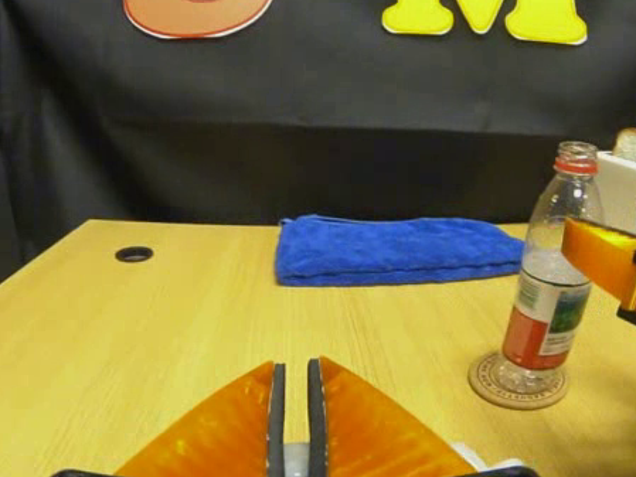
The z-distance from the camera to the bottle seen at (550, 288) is 280mm.
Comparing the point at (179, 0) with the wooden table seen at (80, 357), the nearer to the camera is the wooden table seen at (80, 357).
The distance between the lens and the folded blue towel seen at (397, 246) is 561mm.
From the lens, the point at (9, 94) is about 631mm away.
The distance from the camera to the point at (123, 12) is 613mm.
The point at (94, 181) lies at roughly 720mm from the camera.
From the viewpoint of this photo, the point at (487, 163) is 652mm away.
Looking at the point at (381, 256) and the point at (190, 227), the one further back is the point at (190, 227).
